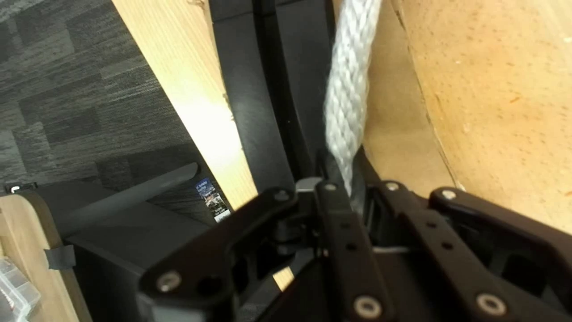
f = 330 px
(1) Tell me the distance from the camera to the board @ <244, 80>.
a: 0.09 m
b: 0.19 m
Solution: b
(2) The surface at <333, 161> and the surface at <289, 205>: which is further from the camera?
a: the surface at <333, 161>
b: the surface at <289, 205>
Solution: a
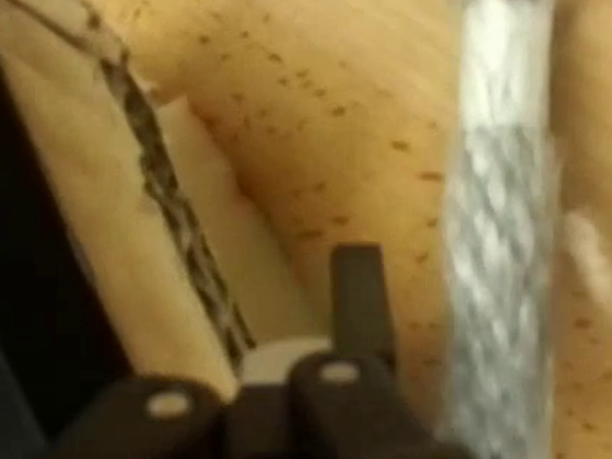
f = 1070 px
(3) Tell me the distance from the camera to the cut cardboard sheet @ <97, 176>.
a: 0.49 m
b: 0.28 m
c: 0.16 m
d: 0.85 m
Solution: c
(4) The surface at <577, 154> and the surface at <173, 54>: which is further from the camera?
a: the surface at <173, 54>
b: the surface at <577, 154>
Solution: a
